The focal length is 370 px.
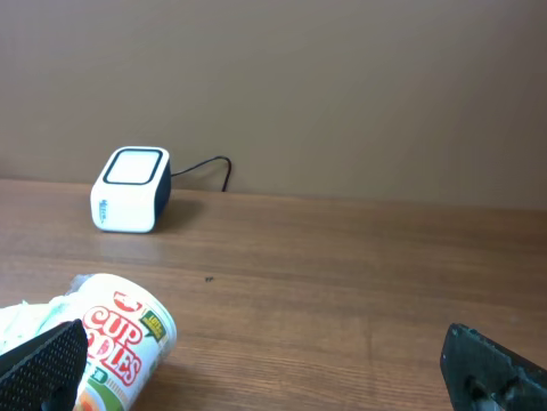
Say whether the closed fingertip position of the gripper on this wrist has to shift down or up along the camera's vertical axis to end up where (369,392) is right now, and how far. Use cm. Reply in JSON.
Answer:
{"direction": "down", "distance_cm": 11.4}

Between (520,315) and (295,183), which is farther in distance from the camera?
(295,183)

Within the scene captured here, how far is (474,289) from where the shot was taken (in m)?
0.421

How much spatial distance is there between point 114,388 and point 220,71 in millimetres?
460

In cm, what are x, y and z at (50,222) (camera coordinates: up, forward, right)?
(-2.4, 52.8, -32.5)

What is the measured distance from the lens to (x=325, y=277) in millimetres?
430

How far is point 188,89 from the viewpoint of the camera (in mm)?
574

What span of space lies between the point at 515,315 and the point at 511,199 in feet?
0.954

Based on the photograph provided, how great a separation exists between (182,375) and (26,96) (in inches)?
21.84

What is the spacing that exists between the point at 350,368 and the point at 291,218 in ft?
0.904

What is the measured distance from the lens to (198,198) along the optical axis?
0.614 m

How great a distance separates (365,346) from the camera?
0.339 metres

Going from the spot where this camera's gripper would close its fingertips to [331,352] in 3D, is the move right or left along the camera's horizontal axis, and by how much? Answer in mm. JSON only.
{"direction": "right", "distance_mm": 54}

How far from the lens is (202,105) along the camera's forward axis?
0.583 meters

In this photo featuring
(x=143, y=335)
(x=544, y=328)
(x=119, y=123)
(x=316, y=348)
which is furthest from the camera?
(x=119, y=123)

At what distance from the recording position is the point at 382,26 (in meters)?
0.513

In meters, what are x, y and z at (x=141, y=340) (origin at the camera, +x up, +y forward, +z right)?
(-0.093, 0.251, -0.091)

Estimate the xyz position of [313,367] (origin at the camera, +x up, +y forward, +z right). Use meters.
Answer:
(-0.137, 0.315, 0.034)

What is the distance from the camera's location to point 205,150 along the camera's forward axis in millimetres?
617

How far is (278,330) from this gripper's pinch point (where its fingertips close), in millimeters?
271

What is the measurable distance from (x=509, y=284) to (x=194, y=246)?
38.2 centimetres

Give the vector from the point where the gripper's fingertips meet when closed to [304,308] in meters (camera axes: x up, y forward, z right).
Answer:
(-0.072, 0.287, 0.035)

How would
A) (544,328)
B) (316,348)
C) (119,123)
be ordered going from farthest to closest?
(119,123) > (544,328) > (316,348)

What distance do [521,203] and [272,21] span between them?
1.605 feet

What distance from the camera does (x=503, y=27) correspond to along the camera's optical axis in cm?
50.2

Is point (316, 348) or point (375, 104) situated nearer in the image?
point (316, 348)

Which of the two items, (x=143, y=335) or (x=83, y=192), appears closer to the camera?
(x=143, y=335)
